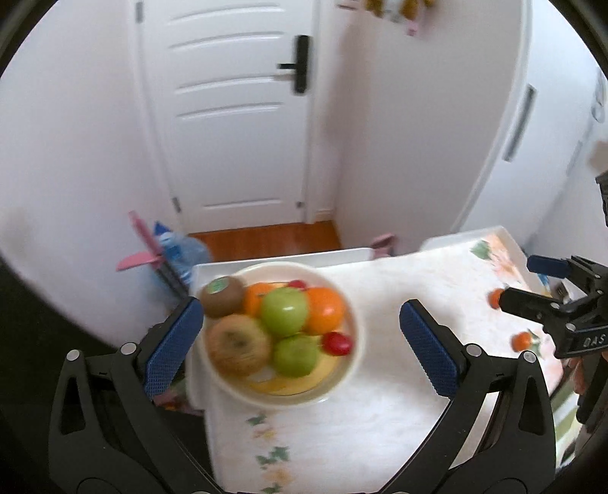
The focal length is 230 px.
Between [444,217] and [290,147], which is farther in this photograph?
[290,147]

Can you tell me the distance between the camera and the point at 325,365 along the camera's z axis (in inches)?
9.89

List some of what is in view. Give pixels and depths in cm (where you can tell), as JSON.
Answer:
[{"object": "banana", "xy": [289, 384], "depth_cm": 23.2}, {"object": "white flowered cloth", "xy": [380, 399], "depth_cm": 22.2}, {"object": "white door", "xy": [228, 114], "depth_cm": 92.1}, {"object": "blue water bottle", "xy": [179, 249]}, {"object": "white bowl", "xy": [352, 365], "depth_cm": 22.9}]

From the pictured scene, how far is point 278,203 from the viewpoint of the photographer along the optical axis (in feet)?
4.444

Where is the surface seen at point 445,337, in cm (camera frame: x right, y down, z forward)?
(5.5, 4.0, 7.1)

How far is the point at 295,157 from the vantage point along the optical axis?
1.154 metres

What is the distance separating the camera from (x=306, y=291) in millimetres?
279

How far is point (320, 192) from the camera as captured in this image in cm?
135.5

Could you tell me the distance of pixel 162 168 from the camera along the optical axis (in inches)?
40.10

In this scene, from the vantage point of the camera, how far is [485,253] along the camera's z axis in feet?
1.302

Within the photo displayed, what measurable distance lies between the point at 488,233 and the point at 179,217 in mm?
1445

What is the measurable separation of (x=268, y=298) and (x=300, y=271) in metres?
0.098

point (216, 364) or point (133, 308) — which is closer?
point (216, 364)

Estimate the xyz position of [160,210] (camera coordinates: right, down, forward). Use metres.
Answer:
(-0.766, -0.120, 1.088)

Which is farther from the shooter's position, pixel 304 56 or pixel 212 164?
pixel 212 164

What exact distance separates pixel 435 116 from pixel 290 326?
59.2 cm

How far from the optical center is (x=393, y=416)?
0.204 metres

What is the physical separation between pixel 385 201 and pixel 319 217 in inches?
27.31
